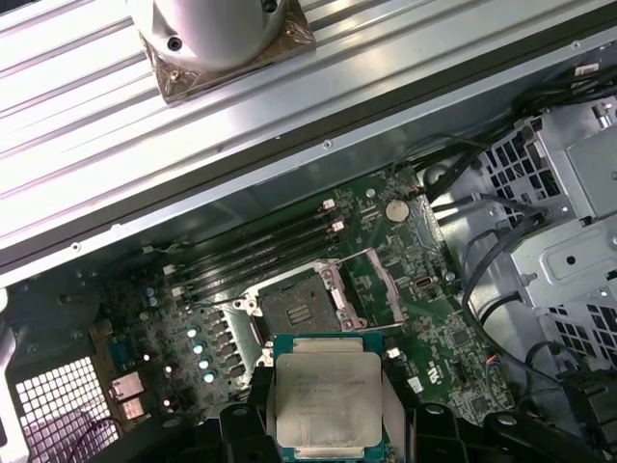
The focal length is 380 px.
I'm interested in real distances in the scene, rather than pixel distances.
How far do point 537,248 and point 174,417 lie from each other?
24.4 centimetres

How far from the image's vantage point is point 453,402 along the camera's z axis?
1.069 feet

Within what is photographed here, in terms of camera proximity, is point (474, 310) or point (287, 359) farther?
point (474, 310)

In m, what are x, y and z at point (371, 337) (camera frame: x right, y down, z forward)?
(0.028, 0.044, 0.165)

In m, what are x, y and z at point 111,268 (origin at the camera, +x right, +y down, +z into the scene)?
(-0.151, 0.025, 0.294)

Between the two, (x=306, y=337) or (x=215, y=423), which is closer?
(x=215, y=423)

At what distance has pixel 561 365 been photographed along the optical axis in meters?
0.34

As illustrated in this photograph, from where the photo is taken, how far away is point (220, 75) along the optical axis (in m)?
0.37

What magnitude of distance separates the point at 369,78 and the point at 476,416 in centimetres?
32.1

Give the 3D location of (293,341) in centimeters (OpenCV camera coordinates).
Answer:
(-0.5, 4.3, 15.6)

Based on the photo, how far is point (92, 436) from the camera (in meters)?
0.27

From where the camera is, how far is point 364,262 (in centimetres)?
33.6

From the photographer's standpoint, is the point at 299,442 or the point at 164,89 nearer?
the point at 299,442

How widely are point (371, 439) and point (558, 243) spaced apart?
19.1 centimetres

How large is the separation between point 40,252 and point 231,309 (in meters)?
0.17

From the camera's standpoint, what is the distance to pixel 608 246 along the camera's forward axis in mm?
252

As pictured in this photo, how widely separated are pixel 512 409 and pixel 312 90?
0.34 m

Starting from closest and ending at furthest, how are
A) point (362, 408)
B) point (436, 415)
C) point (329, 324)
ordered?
point (436, 415) < point (362, 408) < point (329, 324)

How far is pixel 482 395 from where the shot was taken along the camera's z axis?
325 mm

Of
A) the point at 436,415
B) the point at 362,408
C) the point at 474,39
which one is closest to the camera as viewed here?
the point at 436,415

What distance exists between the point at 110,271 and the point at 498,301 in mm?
327

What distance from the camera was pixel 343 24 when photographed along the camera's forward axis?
379 millimetres

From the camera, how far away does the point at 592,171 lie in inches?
10.11
